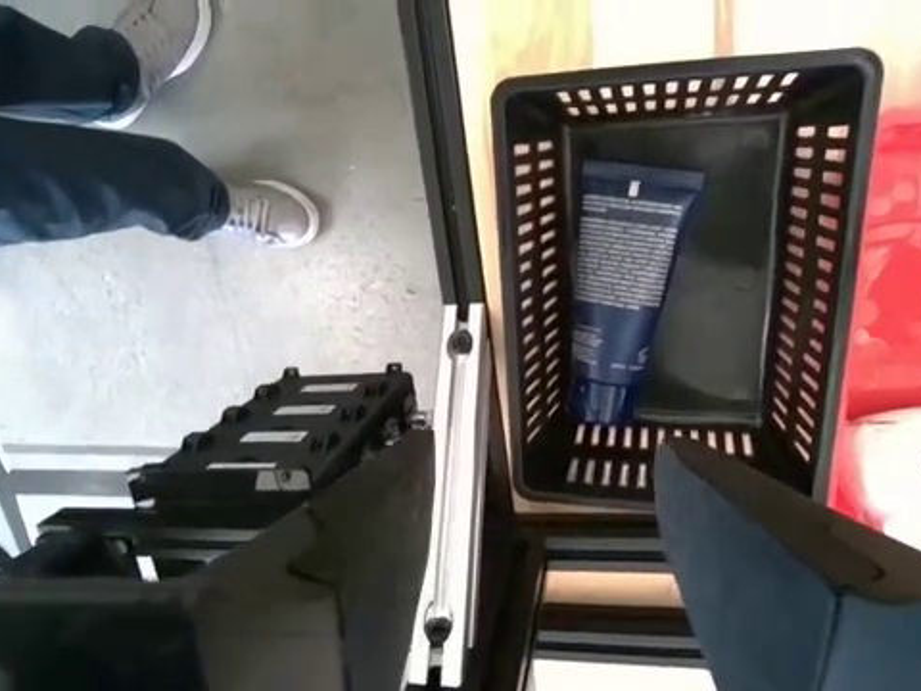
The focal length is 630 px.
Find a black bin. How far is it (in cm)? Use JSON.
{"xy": [687, 116], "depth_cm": 23.0}
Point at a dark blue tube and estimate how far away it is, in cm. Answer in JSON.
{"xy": [630, 288], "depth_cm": 24.2}
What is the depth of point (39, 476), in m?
1.565
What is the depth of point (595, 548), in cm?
28.0
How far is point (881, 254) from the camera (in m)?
0.237
